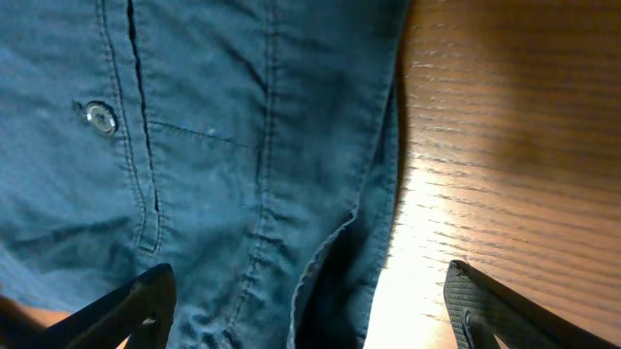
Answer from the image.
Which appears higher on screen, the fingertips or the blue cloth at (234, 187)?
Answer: the blue cloth at (234, 187)
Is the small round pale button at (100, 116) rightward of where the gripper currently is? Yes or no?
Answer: no
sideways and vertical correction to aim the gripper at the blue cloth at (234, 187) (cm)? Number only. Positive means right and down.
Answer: -3, +0
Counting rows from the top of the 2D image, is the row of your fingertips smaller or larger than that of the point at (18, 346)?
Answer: smaller
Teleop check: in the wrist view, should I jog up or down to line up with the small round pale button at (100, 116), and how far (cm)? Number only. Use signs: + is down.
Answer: -3
